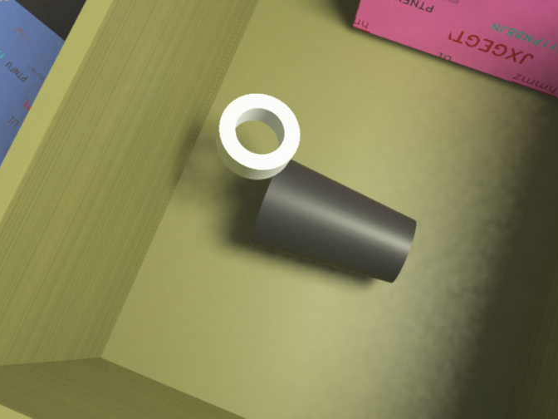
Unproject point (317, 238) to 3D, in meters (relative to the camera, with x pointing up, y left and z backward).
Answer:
(-0.019, -0.025, -0.373)

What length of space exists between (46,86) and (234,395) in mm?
262

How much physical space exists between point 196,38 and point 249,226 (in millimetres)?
145

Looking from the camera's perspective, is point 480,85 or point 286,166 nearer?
point 286,166

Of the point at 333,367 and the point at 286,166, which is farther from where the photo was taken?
the point at 333,367

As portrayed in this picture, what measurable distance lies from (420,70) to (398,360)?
0.745 ft

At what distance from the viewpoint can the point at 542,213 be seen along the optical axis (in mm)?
438

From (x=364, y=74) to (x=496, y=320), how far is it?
212mm

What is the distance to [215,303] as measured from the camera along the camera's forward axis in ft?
1.370

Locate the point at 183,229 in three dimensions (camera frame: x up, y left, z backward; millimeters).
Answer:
(-15, 72, -430)

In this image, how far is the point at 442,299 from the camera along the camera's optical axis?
1.384ft

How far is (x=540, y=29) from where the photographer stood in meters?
0.404

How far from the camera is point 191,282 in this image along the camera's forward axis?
0.421m

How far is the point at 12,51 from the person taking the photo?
430mm

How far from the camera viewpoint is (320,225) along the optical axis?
1.217 ft

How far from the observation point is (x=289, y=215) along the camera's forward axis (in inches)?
14.58

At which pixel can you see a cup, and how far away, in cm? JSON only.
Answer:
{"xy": [332, 224], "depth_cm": 37.1}

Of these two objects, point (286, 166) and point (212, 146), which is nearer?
point (286, 166)
